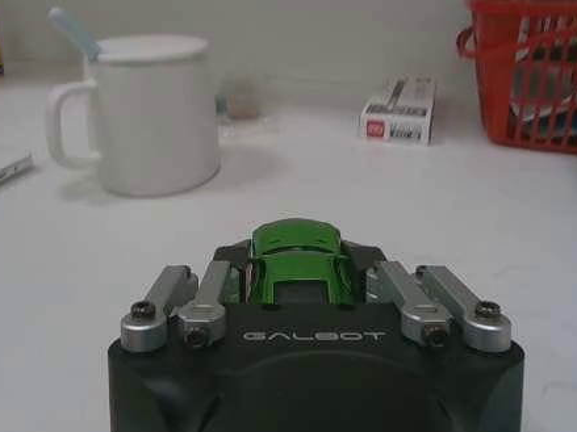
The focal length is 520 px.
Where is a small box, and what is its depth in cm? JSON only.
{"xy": [396, 116], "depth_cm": 42.9}
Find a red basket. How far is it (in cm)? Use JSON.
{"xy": [544, 38], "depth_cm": 35.9}
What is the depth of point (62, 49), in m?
0.784
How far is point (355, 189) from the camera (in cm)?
35.4
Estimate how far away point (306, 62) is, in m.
0.633
